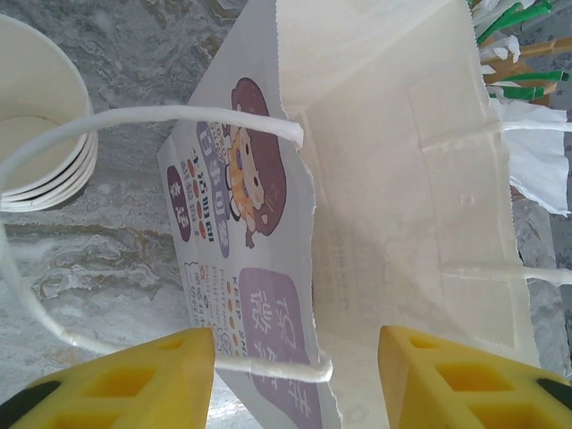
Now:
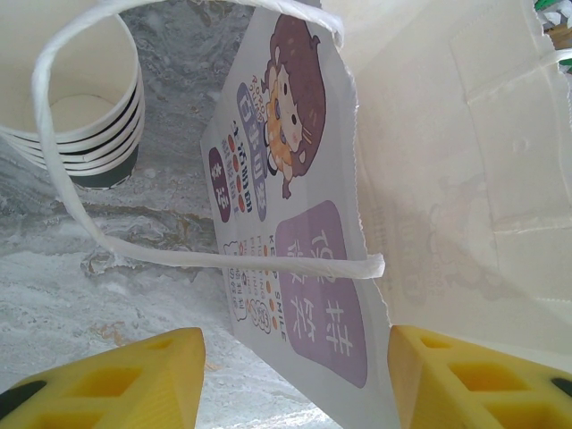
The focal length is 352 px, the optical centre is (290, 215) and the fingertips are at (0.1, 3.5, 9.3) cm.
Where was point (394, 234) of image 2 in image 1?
[352, 258]
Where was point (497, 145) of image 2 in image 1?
[448, 195]
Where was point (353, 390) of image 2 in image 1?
out of view
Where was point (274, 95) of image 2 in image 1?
[236, 145]
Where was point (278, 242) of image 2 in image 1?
[242, 286]
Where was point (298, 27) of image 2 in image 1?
[259, 103]
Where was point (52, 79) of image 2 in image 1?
out of view
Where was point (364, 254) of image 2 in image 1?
[316, 351]
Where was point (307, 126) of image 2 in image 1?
[269, 195]
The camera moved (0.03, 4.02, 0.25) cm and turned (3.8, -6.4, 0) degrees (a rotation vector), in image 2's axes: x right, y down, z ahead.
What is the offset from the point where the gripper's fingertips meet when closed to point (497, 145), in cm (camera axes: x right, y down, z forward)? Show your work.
In image 1: (448, 195)
Lens distortion: small
Corrected for the turn = (448, 195) rotated by (-3.8, 6.4, 0) degrees = (498, 218)
Parallax in y = 218 - 145 = 73 px
Pixels from centre = 218 - 215 = 3 px
Depth = (focal length * move down - pixels from centre * move ahead) / parallax = (352 * 4.02 - 3 * 0.25) / 73 = (1415.04 - 0.75) / 73 = 1414.29 / 73 = 19.4 cm
Right of the camera = (x - centre x) * depth / focal length = (497 - 290) * 19.4 / 352 = 11.4 cm
Down from the camera = (y - centre y) * depth / focal length = (145 - 215) * 19.4 / 352 = -3.9 cm
Offset = (right, down, depth) - fingertips = (11.4, -3.9, 19.4) - (0.1, 3.5, 9.3) = (11.3, -7.4, 10.1) cm
If I closed now, would that point be between the fingertips? no
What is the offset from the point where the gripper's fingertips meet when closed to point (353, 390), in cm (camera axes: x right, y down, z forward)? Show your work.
In image 1: out of view, so can't triangulate
Depth: about 12.5 cm
Right of the camera = (x - centre x) * depth / focal length = (353 - 290) * 12.5 / 352 = 2.2 cm
Down from the camera = (y - centre y) * depth / focal length = (390 - 215) * 12.5 / 352 = 6.2 cm
Offset = (right, down, depth) - fingertips = (2.2, 6.2, 12.5) - (0.1, 3.5, 9.3) = (2.1, 2.7, 3.2) cm
If I closed now, would that point be between the fingertips? no
